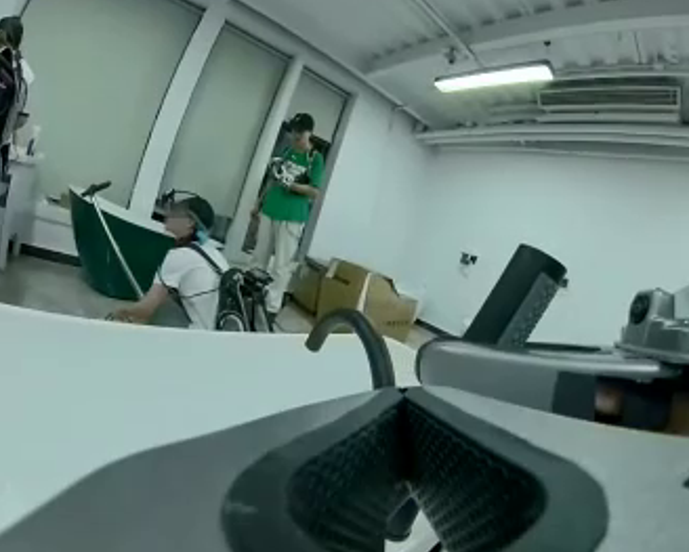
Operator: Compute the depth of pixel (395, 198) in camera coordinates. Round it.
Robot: 418 centimeters.
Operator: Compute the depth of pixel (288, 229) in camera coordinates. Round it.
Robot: 271 centimeters.
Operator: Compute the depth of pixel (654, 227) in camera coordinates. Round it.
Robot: 216 centimeters.
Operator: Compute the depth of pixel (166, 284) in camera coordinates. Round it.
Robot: 137 centimeters.
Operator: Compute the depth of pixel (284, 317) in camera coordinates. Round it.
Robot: 303 centimeters.
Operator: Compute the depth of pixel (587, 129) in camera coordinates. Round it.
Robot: 229 centimeters.
